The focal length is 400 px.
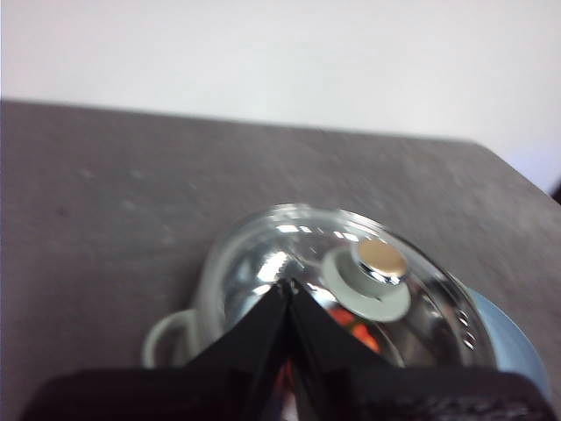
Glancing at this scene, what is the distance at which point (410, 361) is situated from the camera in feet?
1.235

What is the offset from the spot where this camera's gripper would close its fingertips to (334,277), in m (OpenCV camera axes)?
(0.033, 0.019, 0.167)

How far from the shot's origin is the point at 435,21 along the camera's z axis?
833 mm

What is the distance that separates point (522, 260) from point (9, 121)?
2.879 ft

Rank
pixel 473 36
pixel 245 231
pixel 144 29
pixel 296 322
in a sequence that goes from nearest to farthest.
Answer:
pixel 296 322, pixel 245 231, pixel 144 29, pixel 473 36

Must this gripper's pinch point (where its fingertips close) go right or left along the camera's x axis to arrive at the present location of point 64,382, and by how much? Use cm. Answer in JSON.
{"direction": "left", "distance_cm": 3.2}

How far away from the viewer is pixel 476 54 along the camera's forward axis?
0.932 meters

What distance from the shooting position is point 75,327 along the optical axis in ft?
1.264

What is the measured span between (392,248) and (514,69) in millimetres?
941

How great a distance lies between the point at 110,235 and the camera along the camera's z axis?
0.486 m

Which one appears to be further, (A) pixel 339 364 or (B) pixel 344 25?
(B) pixel 344 25

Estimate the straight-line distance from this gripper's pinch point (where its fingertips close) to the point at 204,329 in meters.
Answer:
0.160

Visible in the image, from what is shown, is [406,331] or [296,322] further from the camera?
[406,331]

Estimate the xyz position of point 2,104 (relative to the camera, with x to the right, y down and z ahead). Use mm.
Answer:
(-448, -167, 626)

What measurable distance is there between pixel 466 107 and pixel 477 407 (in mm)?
1124

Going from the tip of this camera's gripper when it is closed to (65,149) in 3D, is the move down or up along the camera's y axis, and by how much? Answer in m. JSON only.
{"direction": "up", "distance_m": 0.120}

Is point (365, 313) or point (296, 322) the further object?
point (365, 313)

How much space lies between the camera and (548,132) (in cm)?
125.1

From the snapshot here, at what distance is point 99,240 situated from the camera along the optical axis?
47.5 centimetres

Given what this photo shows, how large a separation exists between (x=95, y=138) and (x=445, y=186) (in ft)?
2.260

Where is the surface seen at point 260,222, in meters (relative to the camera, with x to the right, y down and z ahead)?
(-0.024, 0.010, 0.361)

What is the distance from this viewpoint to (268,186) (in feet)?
2.188

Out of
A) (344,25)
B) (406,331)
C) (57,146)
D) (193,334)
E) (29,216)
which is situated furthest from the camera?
(344,25)

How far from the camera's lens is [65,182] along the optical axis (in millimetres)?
532

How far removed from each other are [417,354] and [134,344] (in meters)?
0.270

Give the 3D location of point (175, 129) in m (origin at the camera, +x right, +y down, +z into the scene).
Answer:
(-0.202, -0.148, 0.723)

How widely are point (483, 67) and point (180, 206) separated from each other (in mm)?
818
